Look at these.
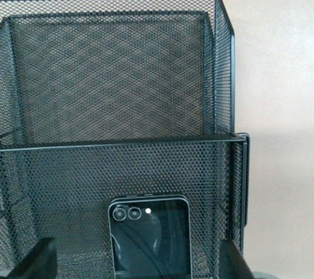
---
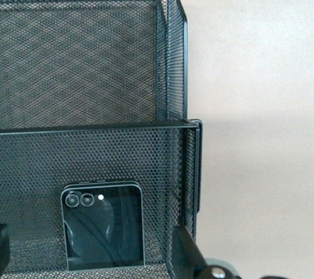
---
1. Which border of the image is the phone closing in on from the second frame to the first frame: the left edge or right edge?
right edge
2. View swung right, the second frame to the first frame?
no
